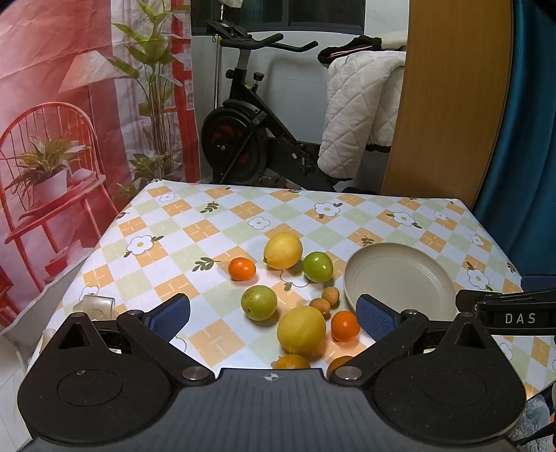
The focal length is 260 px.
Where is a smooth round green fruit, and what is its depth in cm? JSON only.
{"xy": [259, 301], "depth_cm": 31.9}
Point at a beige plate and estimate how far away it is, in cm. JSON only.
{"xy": [396, 273], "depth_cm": 39.9}
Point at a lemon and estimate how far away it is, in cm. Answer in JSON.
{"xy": [302, 328], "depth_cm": 27.7}
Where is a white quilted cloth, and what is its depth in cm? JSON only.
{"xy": [364, 80], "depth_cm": 72.1}
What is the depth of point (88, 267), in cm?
39.6
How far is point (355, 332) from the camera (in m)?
0.30
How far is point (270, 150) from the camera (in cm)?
132.1
